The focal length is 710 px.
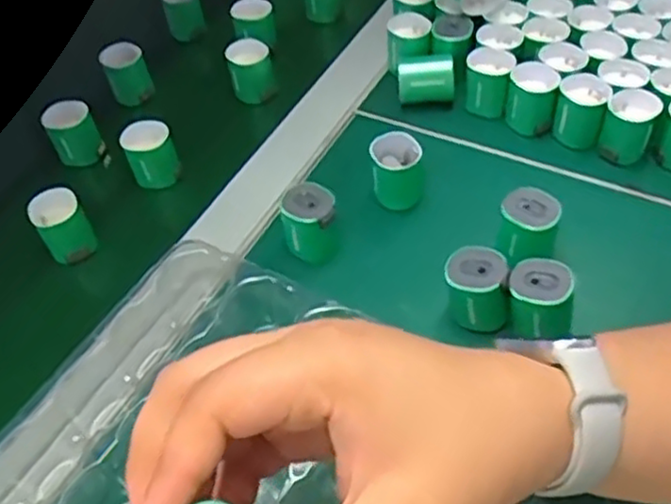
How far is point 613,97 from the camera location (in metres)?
0.431

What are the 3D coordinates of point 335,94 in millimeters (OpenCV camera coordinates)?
(0, -106, 479)

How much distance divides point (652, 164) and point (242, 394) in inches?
13.10

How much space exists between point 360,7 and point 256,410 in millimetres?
517

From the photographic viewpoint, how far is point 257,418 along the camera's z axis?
0.645 feet

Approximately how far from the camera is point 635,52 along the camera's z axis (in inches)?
17.80

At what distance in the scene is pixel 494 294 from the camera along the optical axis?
13.49 inches

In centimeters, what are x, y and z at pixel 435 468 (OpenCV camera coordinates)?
(2.9, 6.2, 20.3)

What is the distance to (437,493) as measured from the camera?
0.204 m

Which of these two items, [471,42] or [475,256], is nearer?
[475,256]

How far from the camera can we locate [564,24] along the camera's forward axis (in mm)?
471

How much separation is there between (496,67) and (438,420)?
324 millimetres

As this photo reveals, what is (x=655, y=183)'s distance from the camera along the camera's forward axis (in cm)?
42.7

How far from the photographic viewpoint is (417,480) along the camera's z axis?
20.3 centimetres

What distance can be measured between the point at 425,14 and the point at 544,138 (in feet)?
0.407

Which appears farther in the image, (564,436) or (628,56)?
(628,56)

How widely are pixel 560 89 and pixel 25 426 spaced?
13.73 inches

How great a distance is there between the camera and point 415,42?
48.2 cm

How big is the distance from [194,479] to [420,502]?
0.212ft

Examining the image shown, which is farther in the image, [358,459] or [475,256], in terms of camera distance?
[475,256]

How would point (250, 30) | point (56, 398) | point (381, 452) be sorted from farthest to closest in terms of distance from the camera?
point (250, 30), point (56, 398), point (381, 452)

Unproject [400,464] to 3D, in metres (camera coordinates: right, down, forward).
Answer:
(0.019, 0.061, 0.202)

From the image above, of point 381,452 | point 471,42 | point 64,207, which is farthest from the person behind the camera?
point 471,42
